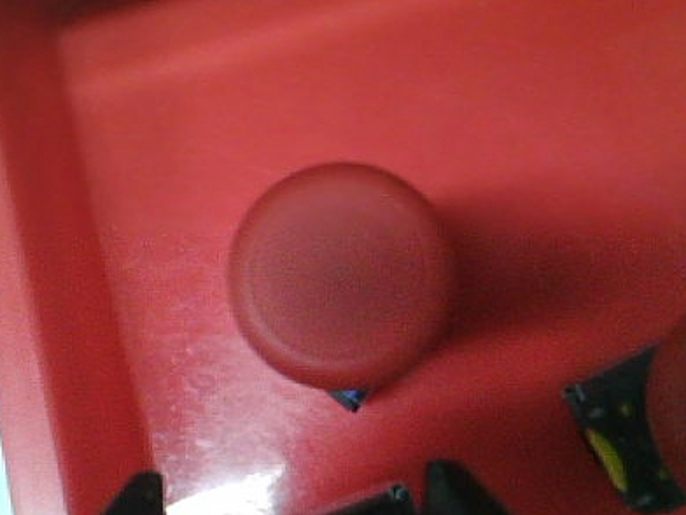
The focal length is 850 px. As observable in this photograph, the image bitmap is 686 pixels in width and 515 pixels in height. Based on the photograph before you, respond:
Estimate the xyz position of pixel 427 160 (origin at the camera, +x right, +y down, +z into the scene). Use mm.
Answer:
(21, -25, 220)

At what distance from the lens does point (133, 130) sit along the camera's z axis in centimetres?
22.8

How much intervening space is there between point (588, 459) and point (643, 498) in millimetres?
37

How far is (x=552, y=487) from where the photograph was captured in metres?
0.20

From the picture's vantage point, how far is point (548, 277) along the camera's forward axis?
212 mm

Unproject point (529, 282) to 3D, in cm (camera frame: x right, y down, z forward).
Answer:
(4.6, 0.6, 21.2)

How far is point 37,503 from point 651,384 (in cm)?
12.7

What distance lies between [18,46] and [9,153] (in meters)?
0.03

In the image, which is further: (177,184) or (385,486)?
(177,184)

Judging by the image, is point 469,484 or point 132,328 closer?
point 469,484

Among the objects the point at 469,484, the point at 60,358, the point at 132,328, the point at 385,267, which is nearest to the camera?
the point at 469,484

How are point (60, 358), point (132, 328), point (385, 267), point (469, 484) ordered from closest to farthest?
point (469, 484)
point (385, 267)
point (60, 358)
point (132, 328)

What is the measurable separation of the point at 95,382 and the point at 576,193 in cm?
12.6

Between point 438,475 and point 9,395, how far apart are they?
115 mm

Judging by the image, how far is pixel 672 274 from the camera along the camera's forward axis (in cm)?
21.1

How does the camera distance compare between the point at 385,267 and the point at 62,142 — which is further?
the point at 62,142

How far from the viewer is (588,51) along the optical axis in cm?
22.4

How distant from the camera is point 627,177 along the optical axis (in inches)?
8.54

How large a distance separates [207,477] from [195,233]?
6.2cm

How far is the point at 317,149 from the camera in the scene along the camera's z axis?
0.732 feet

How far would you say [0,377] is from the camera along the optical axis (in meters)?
0.19

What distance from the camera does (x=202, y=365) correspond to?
0.701 feet

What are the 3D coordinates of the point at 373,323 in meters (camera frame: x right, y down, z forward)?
(0.005, 0.011, 0.140)
